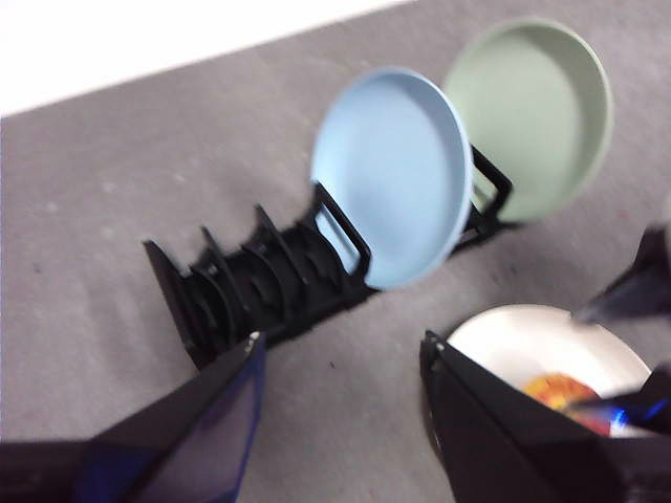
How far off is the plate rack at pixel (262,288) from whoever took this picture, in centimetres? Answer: 47.5 cm, roughly.
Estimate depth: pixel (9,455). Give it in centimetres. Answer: About 5.6 cm.
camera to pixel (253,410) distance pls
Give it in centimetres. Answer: Maybe 11.8 cm.
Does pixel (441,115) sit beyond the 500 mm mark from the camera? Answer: No
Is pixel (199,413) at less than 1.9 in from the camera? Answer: No
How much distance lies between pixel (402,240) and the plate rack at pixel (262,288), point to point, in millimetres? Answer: I get 147 mm.
